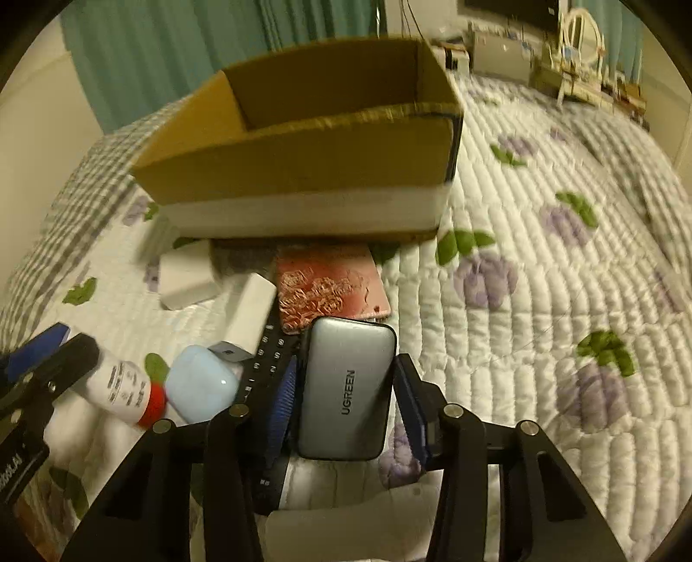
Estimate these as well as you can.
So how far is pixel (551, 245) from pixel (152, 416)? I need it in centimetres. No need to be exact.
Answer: roughly 31 cm
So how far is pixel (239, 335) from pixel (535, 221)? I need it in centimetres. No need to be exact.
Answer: roughly 23 cm
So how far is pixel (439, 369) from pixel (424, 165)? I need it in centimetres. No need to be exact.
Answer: roughly 11 cm
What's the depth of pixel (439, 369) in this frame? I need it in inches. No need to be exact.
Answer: roughly 6 in
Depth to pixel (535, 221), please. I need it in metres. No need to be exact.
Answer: roughly 0.17 m
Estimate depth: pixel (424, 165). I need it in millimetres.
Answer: roughly 119 mm
